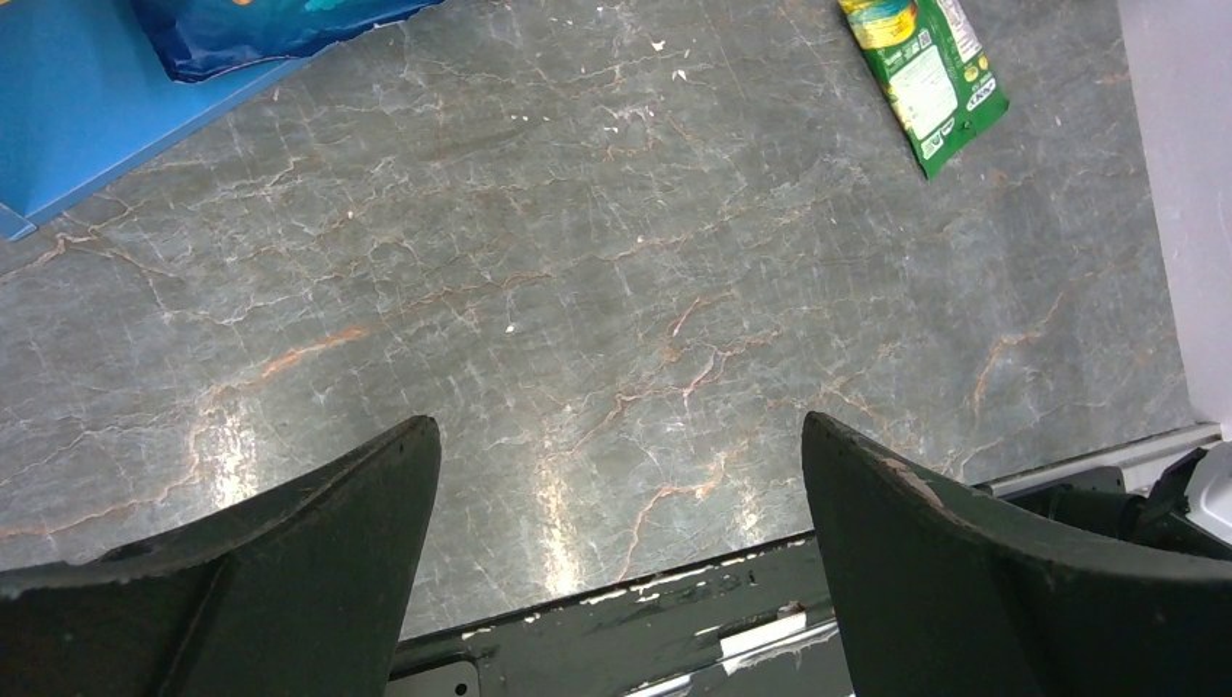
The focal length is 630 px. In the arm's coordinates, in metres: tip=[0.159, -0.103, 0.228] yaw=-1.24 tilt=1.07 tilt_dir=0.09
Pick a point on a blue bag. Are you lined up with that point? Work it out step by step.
Blue bag: at (211, 35)
Where the gripper would land if lowered vertically: (463, 434)
Offset right in the picture ≈ -0.125 m
Offset up in the picture ≈ 0.177 m
Picture right, in the arm's axes = (cos(yaw), sin(yaw)) = (cos(-1.24), sin(-1.24)) = (0.325, -0.946)
Picture up, in the arm's axes = (-sin(yaw), cos(yaw)) = (0.946, 0.325)
Move = offset right × picture right + offset up × picture up = -0.125 × (0.325, -0.946) + 0.177 × (0.946, 0.325) = (0.127, 0.176) m
Target = tip + move = (0.159, -0.103) + (0.127, 0.176) = (0.286, 0.073) m
Distance to move = √(0.127² + 0.176²) = 0.217 m
Lined up (within 0.02 m)? 0.217 ≥ 0.02, so no
